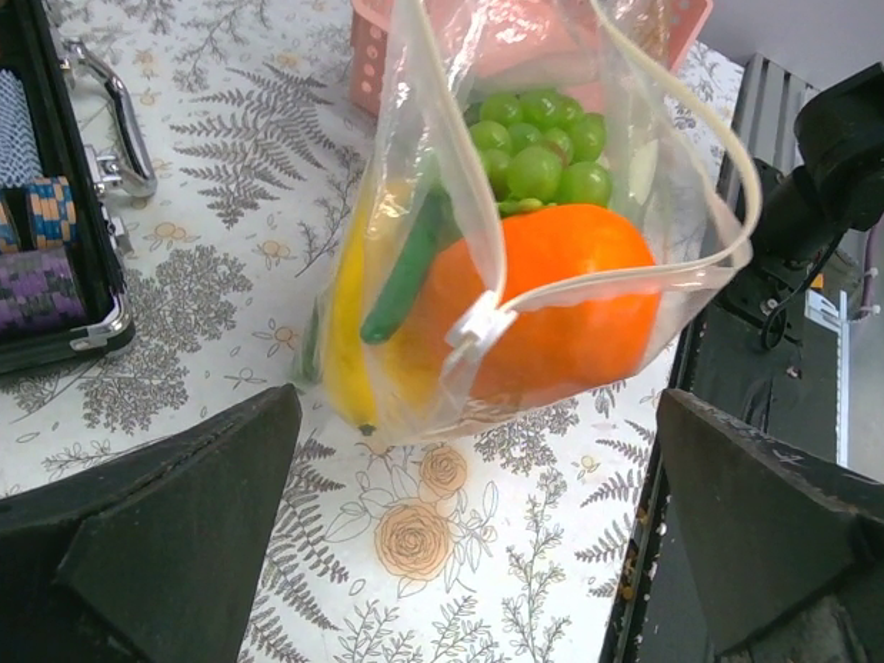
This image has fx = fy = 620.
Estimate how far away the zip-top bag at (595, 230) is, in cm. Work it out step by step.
Actual size ≈ 11.5 cm
Edge pixels: (367, 169), (739, 269)
Size in pixels = √((739 - 367)² + (269 - 169)²) = 385 px
Distance from the camera = focal length × actual size / size in pixels = 620 × 11.5 / 385 = 18.5 cm
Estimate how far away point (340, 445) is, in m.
0.329
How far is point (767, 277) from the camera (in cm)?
49.3
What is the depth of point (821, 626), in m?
0.075
